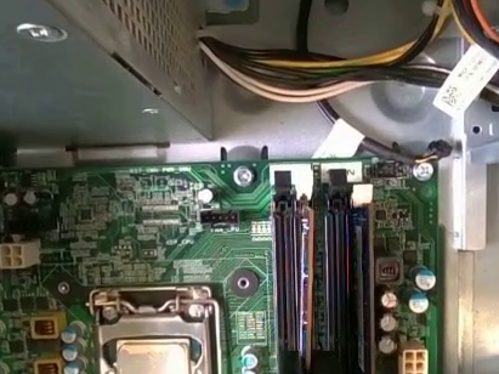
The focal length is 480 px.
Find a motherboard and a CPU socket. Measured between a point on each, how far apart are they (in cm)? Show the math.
Motherboard: pixel (63, 305), depth ≈ 19.9 cm
CPU socket: pixel (157, 333), depth ≈ 19.6 cm
Difference across the image ≈ 4.1 cm
Depth difference = 19.9 - 19.6 = 0.3 cm
Total distance = √(difference across the image² + depth difference²) = √(4.1² + 0.3²) = 4.1 cm
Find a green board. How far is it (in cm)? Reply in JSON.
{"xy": [117, 227], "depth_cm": 19.6}
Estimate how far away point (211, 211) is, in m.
0.19
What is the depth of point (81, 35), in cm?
6.7
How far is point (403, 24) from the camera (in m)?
0.20
